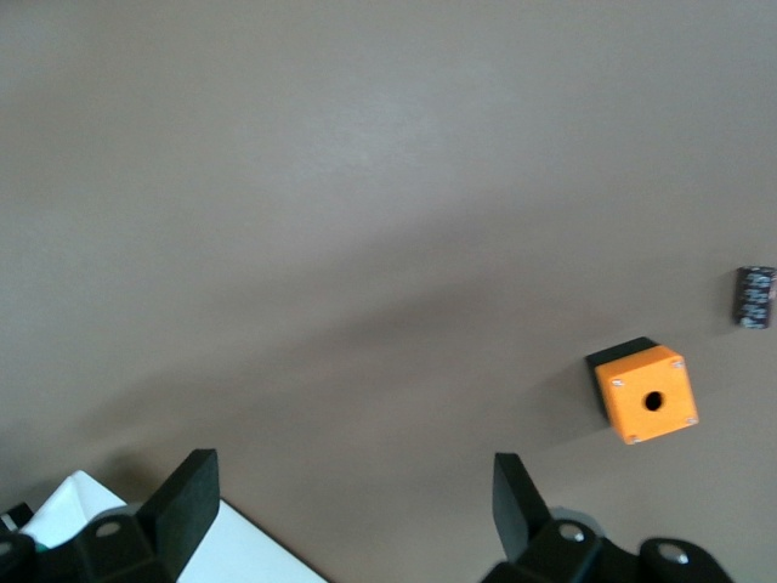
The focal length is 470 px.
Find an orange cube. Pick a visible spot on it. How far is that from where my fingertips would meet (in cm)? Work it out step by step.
Where the fingertips would meet: at (360, 464), depth ~ 16.4 cm
Orange cube: at (642, 392), depth ~ 46.1 cm
Forward = object depth - fingertip depth = 46.1 - 16.4 = 29.7 cm
Right of the fingertips ~ 25.9 cm
Down from the fingertips ~ 3.9 cm
Total distance = sqrt(forward**2 + right**2 + down**2) = sqrt(29.7**2 + 25.9**2 + 3.9**2) = 39.6 cm
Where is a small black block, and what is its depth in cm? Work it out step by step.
Pixel: (754, 298)
Opposite edges: (749, 329), (758, 266)
Apparent size = sqrt((758 - 749)**2 + (329 - 266)**2) = 64 px
Physical size ~ 6.6 cm
Depth = focal length * physical size / apparent size = 470 * 6.6 / 64 = 48.5 cm
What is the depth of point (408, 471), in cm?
55.0
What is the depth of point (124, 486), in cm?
55.4
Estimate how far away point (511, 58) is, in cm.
44.9
